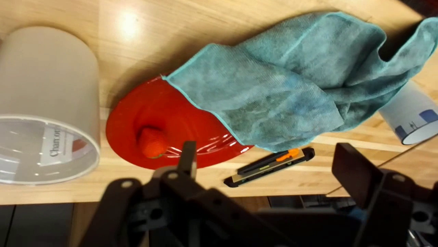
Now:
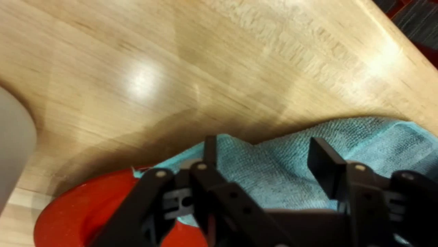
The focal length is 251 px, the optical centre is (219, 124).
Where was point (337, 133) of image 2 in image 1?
[287, 29]
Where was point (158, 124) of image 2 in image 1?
[169, 44]
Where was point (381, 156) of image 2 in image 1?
[325, 41]
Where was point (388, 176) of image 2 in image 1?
[335, 55]
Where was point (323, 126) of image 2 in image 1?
[278, 26]
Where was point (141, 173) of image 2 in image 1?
[166, 77]
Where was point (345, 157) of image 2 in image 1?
[295, 45]
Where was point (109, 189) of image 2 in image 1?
[148, 93]
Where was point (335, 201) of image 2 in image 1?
[293, 74]
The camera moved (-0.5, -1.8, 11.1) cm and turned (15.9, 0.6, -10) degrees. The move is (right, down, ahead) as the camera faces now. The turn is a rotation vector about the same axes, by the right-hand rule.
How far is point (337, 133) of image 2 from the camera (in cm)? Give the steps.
Match in image 1: (287, 29)
Lens distortion: small
Corrected for the turn = (287, 29) rotated by (-15.9, -0.6, 10) degrees = (289, 115)
Disparity in x = 289 - 337 = -48 px
Pixels from centre = 289 - 219 = 70 px
Depth = (focal length * move right - pixels from centre * move ahead) / disparity = (251 * (-0.5) - 70 * 11.1) / (-48) = (-125.5 - 777) / (-48) = -902.5 / (-48) = 18.8 cm
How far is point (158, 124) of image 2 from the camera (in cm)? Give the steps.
Match in image 1: (169, 44)
Lens distortion: small
Corrected for the turn = (169, 44) rotated by (-15.9, -0.6, 10) degrees = (177, 109)
Disparity in x = 177 - 158 = 19 px
Pixels from centre = 177 - 219 = -42 px
Depth = (focal length * move right - pixels from centre * move ahead) / disparity = (251 * (-0.5) - (-42) * 11.1) / 19 = (-125.5 - (-466.2)) / 19 = 340.7 / 19 = 17.9 cm
